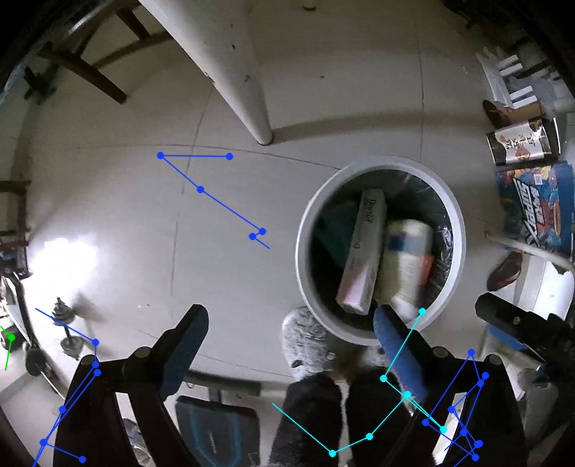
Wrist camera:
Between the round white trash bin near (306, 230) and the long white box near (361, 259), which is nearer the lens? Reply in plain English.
Measured from the camera, the closer of the long white box near (361, 259) and the round white trash bin near (306, 230) is the round white trash bin.
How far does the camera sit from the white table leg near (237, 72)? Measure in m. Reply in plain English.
Along the camera's viewing axis, the white table leg near (237, 72) is 0.18 meters out.
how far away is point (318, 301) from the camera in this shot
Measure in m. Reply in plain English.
Along the camera's viewing axis, point (318, 301) is 0.26 meters out.
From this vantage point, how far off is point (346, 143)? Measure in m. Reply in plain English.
In this image, the depth of point (346, 143) is roughly 0.47 meters.
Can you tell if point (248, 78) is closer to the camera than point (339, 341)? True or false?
True
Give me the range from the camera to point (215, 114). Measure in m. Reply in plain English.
Point (215, 114) is at a depth of 0.47 meters.
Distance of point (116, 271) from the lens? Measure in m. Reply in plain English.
Point (116, 271) has a depth from the camera of 0.53 meters.
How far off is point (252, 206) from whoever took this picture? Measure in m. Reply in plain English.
Point (252, 206) has a depth from the camera of 0.50 meters.
